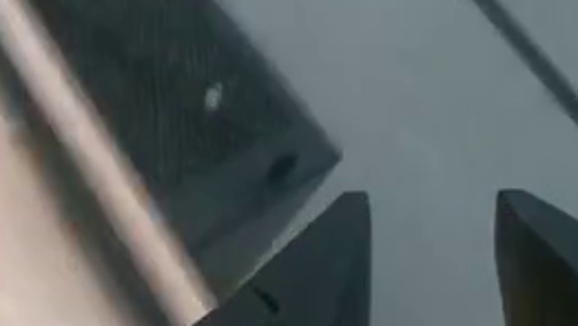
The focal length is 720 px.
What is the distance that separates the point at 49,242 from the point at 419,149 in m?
1.28

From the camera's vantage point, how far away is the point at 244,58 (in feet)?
2.95

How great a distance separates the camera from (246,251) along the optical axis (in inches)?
34.54

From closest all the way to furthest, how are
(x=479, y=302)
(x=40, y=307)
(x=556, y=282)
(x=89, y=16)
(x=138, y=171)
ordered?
(x=556, y=282) → (x=40, y=307) → (x=138, y=171) → (x=89, y=16) → (x=479, y=302)

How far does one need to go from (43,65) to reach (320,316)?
481 mm

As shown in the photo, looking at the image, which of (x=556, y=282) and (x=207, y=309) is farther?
(x=207, y=309)

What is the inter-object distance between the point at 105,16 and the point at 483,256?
41.37 inches

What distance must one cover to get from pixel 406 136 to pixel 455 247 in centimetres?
27.9

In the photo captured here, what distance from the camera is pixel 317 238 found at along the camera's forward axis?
8.9 cm

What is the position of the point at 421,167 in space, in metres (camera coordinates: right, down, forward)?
(0.308, 0.009, 1.645)

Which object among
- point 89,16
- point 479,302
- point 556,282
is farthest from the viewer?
point 479,302

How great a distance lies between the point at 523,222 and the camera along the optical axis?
0.09m

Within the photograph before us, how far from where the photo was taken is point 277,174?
844 millimetres

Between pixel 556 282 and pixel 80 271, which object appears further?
pixel 80 271

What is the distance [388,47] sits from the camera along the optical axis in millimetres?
1772

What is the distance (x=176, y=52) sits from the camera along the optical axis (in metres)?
0.87

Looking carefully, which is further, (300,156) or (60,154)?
(300,156)

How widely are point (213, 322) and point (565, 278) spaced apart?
3.6cm

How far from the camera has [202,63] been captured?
2.878ft

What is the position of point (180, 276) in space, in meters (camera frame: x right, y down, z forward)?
(-0.068, 0.071, 0.481)

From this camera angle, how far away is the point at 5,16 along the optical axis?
1.690 ft

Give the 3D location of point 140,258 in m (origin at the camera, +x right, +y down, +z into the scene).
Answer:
(-0.091, 0.058, 0.470)

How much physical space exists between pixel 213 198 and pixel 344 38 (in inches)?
40.27
